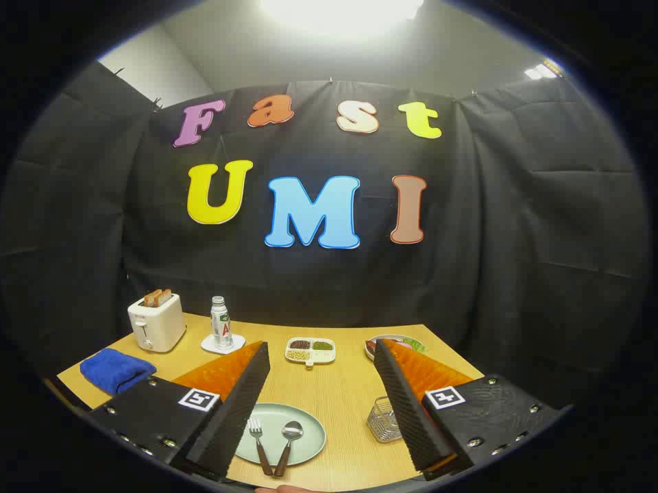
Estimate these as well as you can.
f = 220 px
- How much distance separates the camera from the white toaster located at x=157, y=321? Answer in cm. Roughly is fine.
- Depth: 47 centimeters.
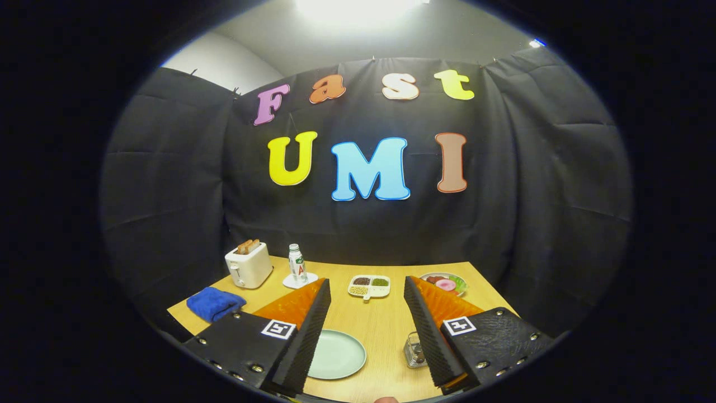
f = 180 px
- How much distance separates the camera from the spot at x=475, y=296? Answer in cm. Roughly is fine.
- Depth: 49 centimeters.
